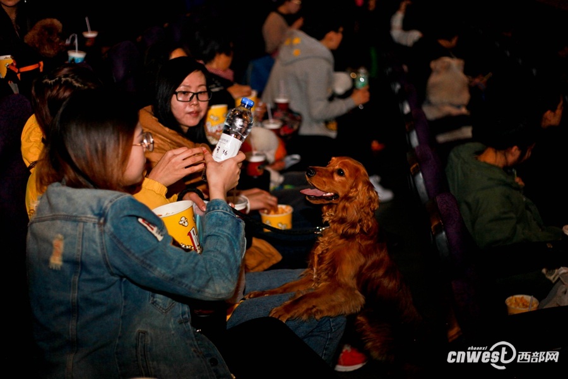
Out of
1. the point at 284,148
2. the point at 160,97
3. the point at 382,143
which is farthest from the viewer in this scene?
the point at 382,143

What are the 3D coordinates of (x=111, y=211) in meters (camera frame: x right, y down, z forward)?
(-0.44, 0.06, 1.15)

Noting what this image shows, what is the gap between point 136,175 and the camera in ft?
4.29

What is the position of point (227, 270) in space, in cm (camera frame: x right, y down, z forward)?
(-16, 24, 130)

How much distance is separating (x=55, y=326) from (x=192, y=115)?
1423mm

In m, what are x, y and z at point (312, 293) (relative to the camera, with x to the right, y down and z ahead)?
(0.13, 0.47, 1.99)

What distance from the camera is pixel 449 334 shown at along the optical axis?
79.5 inches

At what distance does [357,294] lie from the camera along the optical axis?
6.89 feet

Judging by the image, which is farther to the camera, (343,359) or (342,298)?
(343,359)

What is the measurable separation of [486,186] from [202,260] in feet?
6.00

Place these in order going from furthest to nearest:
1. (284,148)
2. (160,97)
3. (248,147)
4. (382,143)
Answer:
(382,143)
(284,148)
(248,147)
(160,97)

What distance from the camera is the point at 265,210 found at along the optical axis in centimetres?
278

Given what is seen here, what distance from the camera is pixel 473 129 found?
9.65 feet

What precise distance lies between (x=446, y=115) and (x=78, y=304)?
14.0 feet

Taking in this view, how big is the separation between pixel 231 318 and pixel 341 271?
58 centimetres

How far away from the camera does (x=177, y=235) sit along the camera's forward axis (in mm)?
1519

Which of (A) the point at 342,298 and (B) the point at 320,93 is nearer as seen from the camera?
(A) the point at 342,298

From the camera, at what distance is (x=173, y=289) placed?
122 cm

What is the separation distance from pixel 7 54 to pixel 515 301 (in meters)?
3.38

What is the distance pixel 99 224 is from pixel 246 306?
0.92 m

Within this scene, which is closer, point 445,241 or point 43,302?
point 43,302

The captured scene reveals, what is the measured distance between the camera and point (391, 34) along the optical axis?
24.4ft

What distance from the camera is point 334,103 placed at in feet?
14.0
